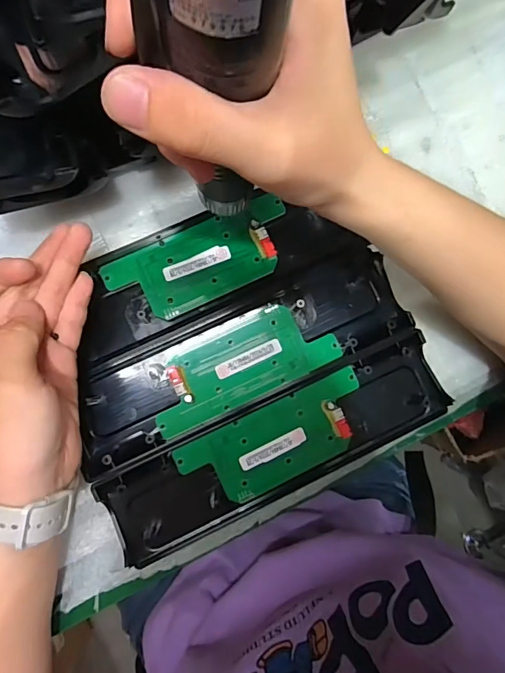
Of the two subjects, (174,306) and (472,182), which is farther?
(472,182)

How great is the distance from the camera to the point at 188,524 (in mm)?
306

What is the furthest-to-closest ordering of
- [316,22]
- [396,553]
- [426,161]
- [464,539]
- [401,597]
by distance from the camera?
[464,539] > [426,161] > [396,553] > [401,597] > [316,22]

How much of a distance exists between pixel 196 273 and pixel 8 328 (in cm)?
12.9

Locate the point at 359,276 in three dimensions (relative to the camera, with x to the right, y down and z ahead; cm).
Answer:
(8.0, -4.5, 32.8)

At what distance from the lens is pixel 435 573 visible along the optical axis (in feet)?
0.829

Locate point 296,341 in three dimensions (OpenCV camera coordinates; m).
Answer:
(0.032, 0.003, 0.314)

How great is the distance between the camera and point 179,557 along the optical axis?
1.014ft

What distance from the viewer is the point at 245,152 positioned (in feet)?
0.449

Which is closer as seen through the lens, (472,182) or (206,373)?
(206,373)

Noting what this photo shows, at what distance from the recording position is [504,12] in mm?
356

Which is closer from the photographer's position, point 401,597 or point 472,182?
point 401,597

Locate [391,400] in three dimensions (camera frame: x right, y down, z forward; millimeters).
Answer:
(103, 47, 323)

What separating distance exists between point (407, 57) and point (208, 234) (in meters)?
0.218

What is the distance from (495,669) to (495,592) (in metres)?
0.040

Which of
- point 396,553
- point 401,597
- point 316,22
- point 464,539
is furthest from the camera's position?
point 464,539

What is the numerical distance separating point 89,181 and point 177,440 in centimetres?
17.2

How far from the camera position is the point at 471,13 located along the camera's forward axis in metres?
0.349

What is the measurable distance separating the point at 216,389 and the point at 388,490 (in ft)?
1.012

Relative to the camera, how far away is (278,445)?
306 millimetres

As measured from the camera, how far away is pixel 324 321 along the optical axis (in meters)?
0.326

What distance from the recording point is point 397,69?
1.139ft

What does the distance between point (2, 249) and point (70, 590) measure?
0.802 feet
